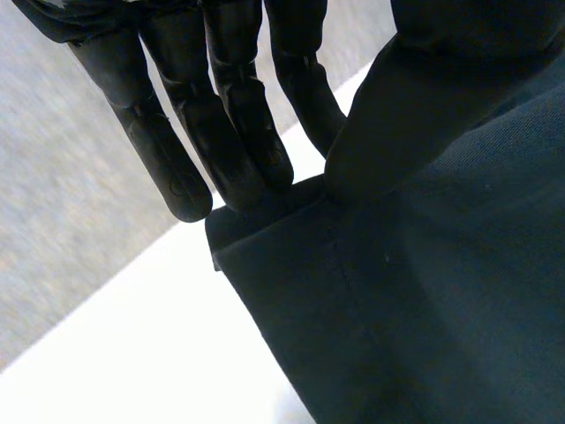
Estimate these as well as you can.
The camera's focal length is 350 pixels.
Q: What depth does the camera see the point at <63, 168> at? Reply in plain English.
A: I'd say 59 centimeters.
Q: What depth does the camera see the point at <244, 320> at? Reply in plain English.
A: I'd say 36 centimeters.
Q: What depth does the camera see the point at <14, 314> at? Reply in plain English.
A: I'd say 58 centimeters.
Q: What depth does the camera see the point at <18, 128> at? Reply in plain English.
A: I'd say 55 centimeters.
